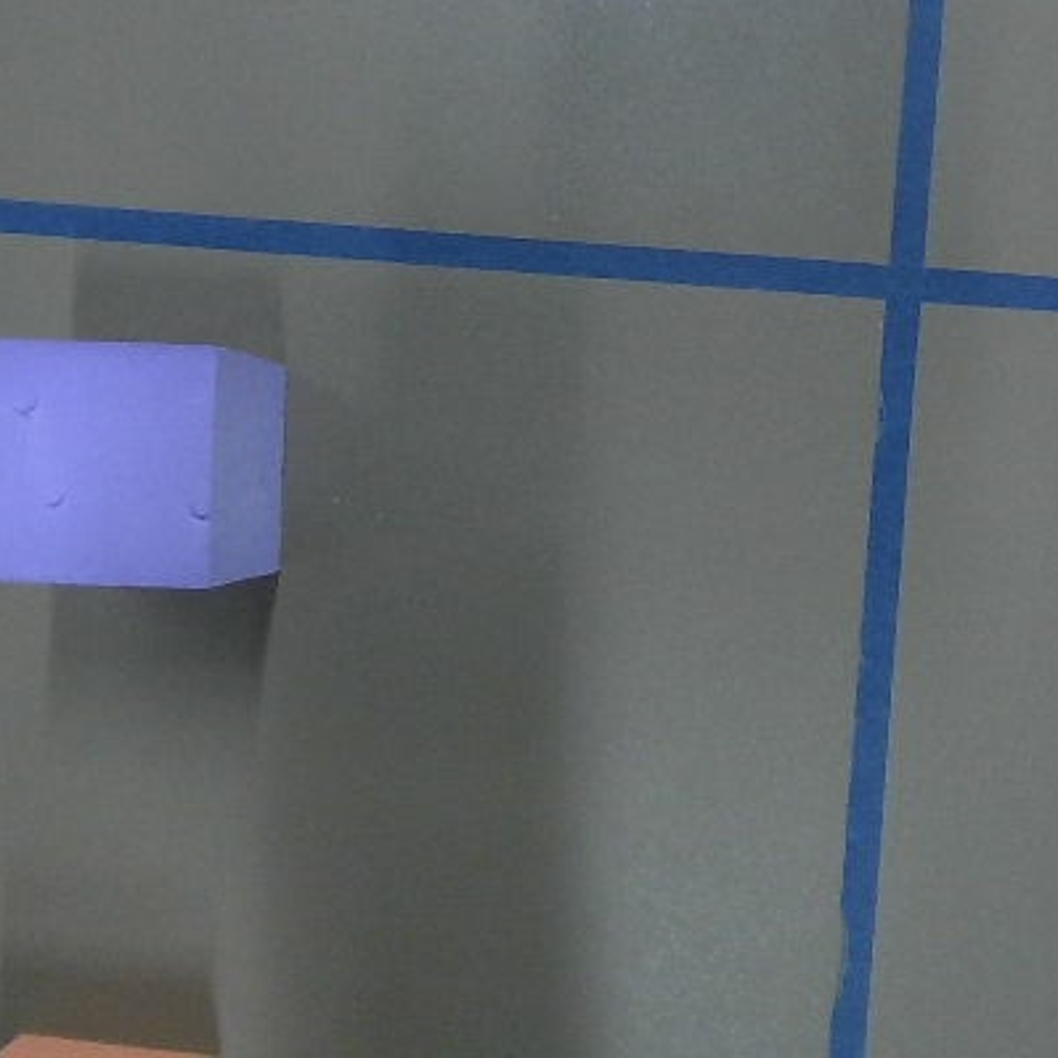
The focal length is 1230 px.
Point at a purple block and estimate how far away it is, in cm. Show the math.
Location: (128, 460)
Endpoints: (122, 583), (129, 342)
Size in the image = √((129 − 122)² + (583 − 342)²) = 241 px
Real size ≈ 5.9 cm
Distance from the camera = focal length × real size / size in the image = 1230 × 5.9 / 241 = 30.1 cm
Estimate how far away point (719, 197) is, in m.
0.36
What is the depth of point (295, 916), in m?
0.35
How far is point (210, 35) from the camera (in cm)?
36.9
